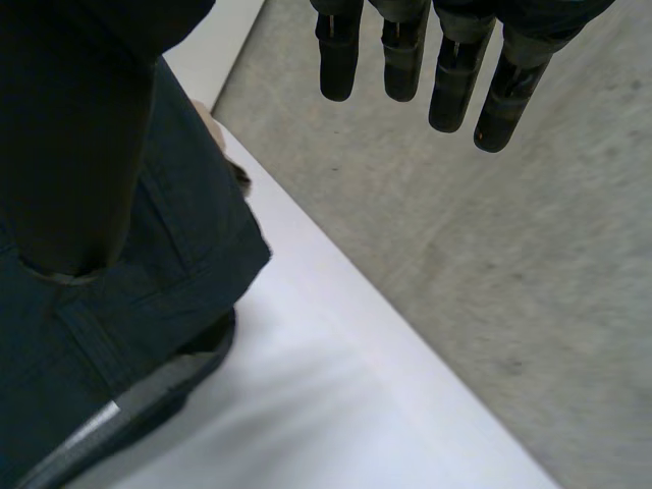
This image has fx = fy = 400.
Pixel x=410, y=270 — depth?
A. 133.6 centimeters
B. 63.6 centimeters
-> B
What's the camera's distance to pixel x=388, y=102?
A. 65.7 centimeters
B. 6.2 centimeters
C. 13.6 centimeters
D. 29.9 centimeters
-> A
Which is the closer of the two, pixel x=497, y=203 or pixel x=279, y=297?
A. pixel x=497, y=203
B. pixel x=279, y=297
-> B
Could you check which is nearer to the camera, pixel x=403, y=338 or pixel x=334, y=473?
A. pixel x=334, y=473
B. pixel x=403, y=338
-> A
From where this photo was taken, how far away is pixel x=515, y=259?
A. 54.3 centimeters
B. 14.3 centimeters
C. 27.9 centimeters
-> A
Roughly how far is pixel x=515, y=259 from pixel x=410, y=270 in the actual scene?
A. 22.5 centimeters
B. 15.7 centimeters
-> B
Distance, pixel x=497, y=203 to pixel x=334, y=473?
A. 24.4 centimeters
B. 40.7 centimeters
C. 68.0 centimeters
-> B
